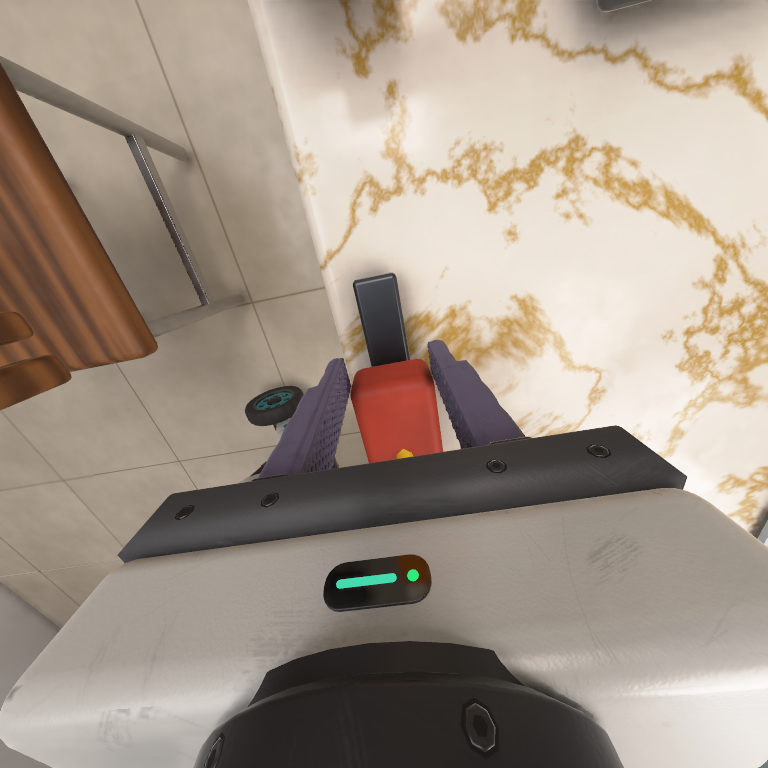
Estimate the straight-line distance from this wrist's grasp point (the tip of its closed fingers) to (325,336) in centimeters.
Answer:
87.2

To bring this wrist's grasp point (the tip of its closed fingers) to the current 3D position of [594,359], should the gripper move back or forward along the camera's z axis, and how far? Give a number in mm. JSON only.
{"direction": "forward", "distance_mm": 57}

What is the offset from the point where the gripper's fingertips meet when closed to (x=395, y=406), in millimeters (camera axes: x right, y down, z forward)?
(5, 30, -11)

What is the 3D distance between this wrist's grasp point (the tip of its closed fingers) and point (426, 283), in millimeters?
82

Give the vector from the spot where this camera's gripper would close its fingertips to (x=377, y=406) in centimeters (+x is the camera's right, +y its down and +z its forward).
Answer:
(-0.7, 3.0, -1.1)

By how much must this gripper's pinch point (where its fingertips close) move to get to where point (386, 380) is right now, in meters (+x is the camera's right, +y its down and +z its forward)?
(-0.001, 0.012, -0.011)

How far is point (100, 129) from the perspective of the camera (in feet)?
2.577

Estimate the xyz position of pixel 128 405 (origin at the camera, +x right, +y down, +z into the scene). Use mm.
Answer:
(-1048, 88, 1165)

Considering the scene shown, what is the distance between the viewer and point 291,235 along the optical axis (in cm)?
89.6

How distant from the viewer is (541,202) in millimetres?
212

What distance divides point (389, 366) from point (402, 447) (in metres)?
0.062

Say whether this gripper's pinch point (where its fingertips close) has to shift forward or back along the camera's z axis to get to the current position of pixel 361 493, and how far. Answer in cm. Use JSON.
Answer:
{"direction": "back", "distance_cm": 13.8}

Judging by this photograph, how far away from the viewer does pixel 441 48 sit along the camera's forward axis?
0.177 meters

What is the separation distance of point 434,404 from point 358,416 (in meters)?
0.054

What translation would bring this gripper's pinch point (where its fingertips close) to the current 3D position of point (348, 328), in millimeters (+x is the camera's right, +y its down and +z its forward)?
(-35, -35, 45)

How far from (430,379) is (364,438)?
0.066 m

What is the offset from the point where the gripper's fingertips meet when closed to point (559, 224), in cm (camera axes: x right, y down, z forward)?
(13.2, -10.8, 1.0)

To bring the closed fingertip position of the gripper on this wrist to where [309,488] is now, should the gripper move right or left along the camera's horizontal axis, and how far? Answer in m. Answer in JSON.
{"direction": "left", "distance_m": 0.023}

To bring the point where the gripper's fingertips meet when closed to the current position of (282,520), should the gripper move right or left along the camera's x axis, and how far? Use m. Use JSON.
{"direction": "left", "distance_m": 0.027}

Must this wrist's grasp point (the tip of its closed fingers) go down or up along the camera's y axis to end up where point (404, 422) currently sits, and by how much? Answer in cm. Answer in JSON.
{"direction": "down", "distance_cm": 4.2}
